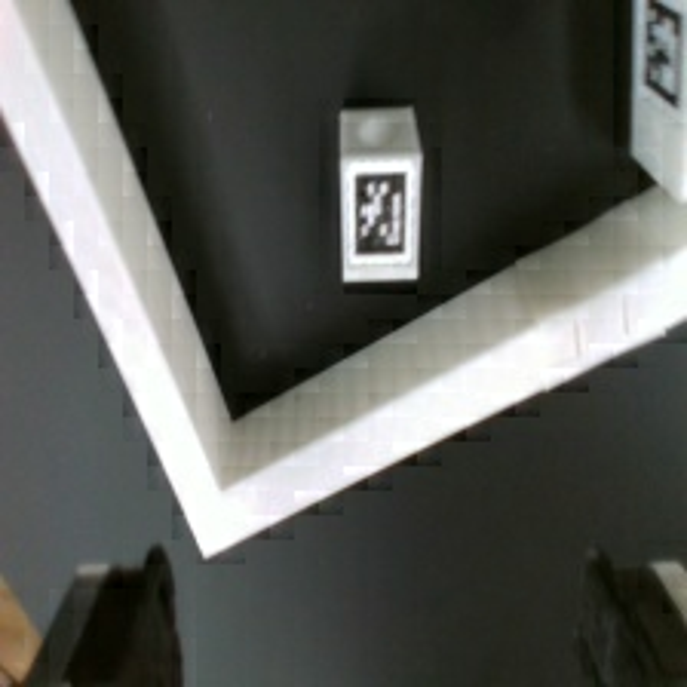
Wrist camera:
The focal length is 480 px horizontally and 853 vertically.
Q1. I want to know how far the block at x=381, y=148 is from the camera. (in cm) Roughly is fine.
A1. 19cm

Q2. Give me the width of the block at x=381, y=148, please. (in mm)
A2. 29mm

